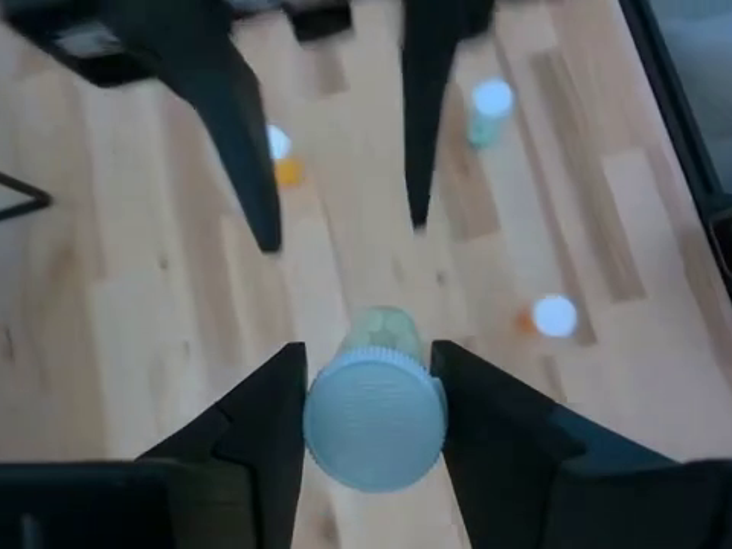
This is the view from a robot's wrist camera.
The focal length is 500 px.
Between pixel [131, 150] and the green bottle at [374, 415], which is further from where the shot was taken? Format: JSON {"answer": "pixel [131, 150]"}
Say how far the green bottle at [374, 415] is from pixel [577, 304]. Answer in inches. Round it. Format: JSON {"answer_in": 13}
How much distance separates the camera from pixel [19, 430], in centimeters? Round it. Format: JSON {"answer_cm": 40}
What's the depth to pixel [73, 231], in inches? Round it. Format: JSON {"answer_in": 17}
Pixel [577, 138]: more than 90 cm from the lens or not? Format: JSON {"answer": false}
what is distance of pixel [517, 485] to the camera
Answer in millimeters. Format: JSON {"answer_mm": 70}
